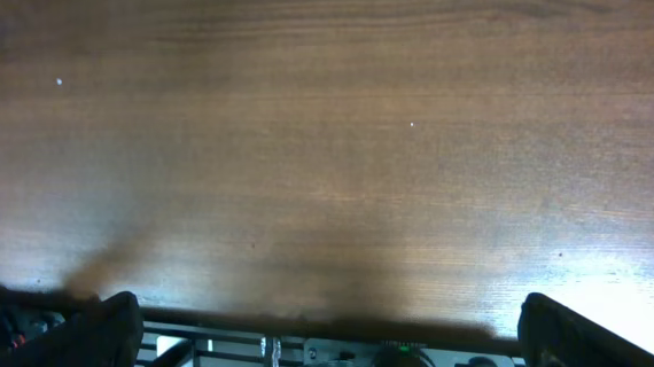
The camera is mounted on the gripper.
- pixel <153, 275> distance from viewpoint: 17.7 in
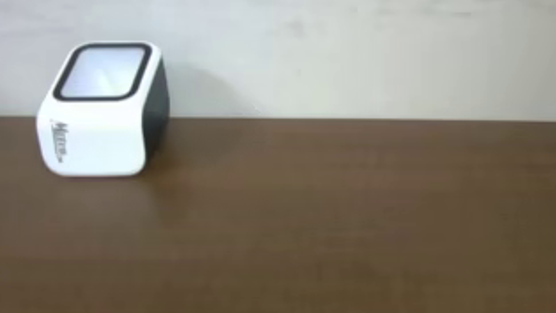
- pixel <239, 259> distance from viewpoint: 16.8 in
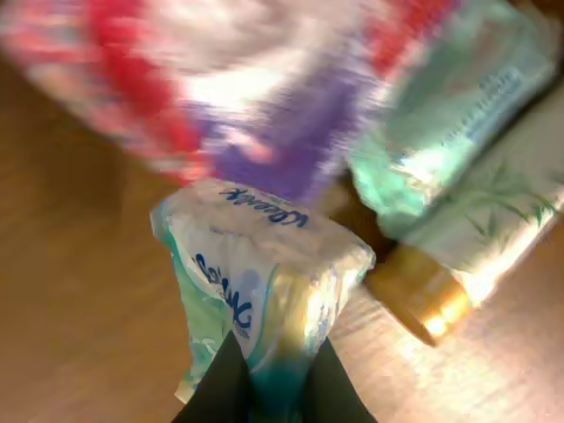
- pixel <461, 320> distance from viewpoint: 7.4 in
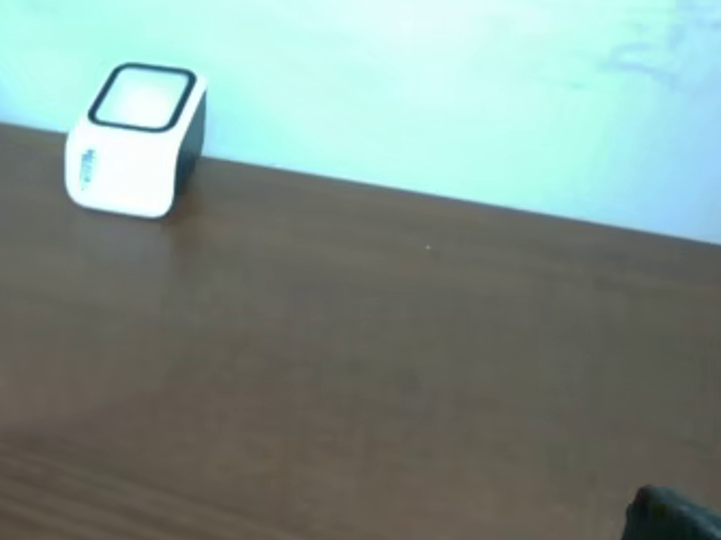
- pixel <280, 414> distance from viewpoint: 15.1 in
